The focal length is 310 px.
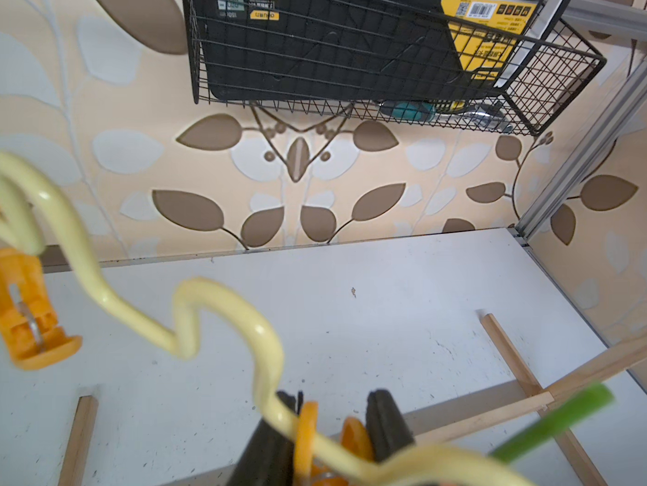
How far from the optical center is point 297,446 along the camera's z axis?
7.3 centimetres

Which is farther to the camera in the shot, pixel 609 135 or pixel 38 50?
pixel 609 135

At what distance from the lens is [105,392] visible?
39.3 centimetres

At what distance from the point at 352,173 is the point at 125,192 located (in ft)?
1.140

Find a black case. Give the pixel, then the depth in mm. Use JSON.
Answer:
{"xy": [322, 36], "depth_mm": 210}

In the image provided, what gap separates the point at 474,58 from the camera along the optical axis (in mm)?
243

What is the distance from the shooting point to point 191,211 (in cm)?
50.1

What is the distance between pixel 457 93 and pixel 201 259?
1.483 feet

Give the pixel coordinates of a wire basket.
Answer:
(562, 65)

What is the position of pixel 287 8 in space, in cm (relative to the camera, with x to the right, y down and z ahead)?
(-2.3, -14.0, 19.2)

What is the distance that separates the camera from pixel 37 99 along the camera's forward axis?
347 millimetres

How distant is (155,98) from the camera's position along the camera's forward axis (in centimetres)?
37.3

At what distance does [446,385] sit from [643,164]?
1.759ft

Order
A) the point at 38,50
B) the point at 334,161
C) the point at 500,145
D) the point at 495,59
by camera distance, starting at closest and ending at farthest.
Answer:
the point at 495,59, the point at 38,50, the point at 334,161, the point at 500,145

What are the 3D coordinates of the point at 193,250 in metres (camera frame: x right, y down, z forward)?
(-0.230, 0.011, 0.556)

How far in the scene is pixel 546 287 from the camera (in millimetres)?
628

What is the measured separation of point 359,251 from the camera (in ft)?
2.000

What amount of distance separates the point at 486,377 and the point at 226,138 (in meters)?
0.515

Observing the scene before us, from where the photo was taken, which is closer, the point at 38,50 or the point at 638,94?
the point at 38,50
